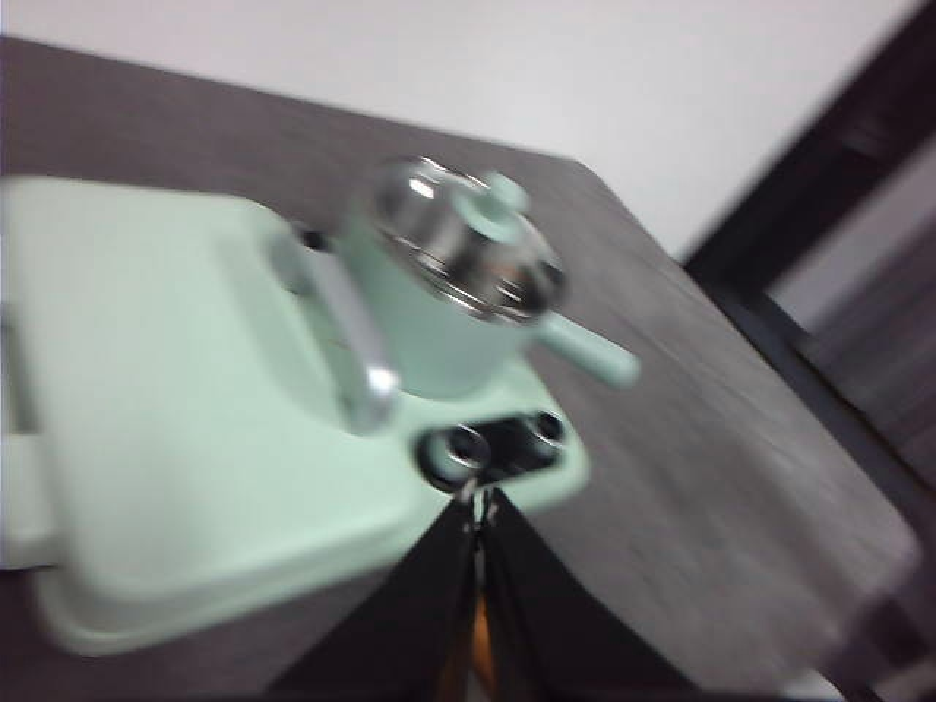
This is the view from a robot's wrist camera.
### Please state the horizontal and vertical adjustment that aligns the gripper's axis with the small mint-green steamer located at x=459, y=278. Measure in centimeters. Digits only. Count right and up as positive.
(-1.3, -2.9)

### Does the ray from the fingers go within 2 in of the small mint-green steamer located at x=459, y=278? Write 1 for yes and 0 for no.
1

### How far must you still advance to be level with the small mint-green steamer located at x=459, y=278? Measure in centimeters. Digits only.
29.2

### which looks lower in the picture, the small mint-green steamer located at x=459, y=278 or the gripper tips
the gripper tips

